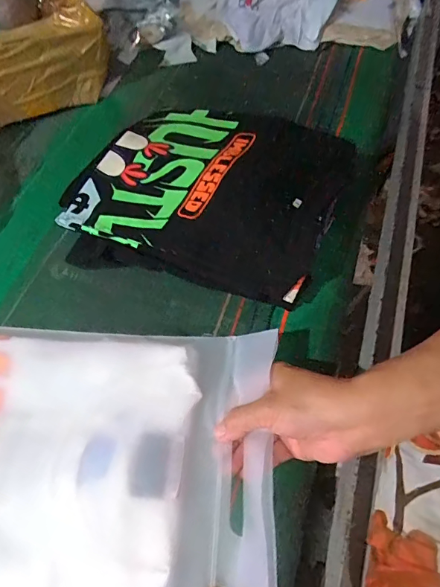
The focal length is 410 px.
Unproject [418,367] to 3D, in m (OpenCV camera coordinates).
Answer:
(0.145, 0.055, 0.307)

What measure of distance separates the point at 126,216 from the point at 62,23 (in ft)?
1.060

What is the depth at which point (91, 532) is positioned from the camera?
30.8 centimetres

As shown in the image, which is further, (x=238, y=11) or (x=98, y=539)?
(x=238, y=11)

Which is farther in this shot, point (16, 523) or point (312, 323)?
point (312, 323)

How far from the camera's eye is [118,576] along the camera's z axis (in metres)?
0.294

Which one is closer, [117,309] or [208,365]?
[208,365]

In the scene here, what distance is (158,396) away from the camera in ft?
1.197

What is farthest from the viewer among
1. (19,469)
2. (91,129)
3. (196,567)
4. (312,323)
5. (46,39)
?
(91,129)

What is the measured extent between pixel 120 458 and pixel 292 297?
212mm

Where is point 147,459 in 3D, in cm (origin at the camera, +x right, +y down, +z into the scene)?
(-5.9, 13.5, 33.4)

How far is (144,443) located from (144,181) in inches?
10.87

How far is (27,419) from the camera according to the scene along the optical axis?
0.358m

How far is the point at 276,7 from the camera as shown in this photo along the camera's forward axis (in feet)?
2.239

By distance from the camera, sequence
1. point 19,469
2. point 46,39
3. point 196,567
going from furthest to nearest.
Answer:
point 46,39
point 19,469
point 196,567

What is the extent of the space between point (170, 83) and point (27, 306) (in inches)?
17.58

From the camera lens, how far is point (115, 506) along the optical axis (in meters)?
0.317

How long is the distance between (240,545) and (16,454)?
19.5 cm

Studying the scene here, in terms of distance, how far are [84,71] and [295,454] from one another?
578mm

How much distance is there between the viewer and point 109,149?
0.492m

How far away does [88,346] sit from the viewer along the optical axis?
39.1 centimetres

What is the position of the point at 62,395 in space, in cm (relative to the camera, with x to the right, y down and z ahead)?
(-14.1, 9.1, 36.8)

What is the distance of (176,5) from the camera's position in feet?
2.485
